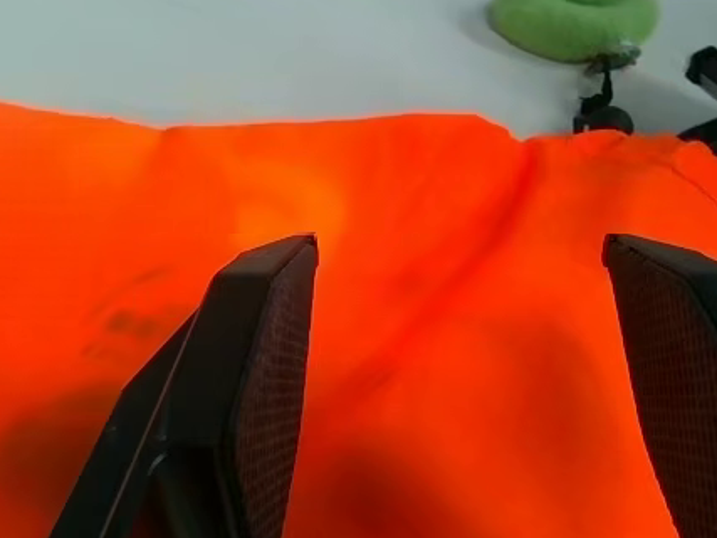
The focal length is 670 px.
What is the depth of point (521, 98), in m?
0.26
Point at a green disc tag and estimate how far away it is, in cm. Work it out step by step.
Position in the image: (576, 10)
Endpoints: (485, 14), (657, 21)
Apparent span = sqrt((657 - 485)**2 + (21 - 14)**2) = 172 px
True span ~ 7.6 cm
Depth = focal length * true span / apparent span = 670 * 7.6 / 172 = 29.6 cm
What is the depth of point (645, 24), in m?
0.29
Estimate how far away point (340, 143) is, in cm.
16.8
